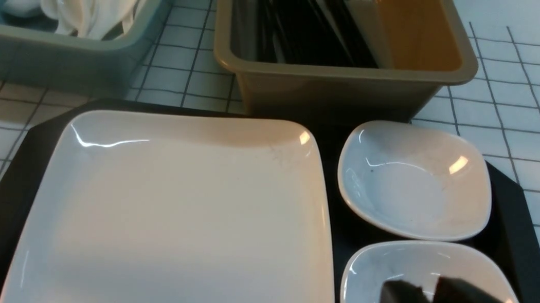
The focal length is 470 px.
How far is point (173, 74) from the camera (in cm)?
52.0
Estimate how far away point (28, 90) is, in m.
0.493
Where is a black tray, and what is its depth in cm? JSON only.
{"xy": [506, 205], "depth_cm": 39.2}
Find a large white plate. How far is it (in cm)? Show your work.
Pixel: (172, 241)
Opposite edges: (19, 240), (330, 240)
Apparent size = 330 - 19 = 311 px
Actual size: about 24.0 cm
Distance from the camera = focal length * actual size / apparent size = 470 * 24.0 / 311 = 36.3 cm
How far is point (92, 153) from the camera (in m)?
0.429
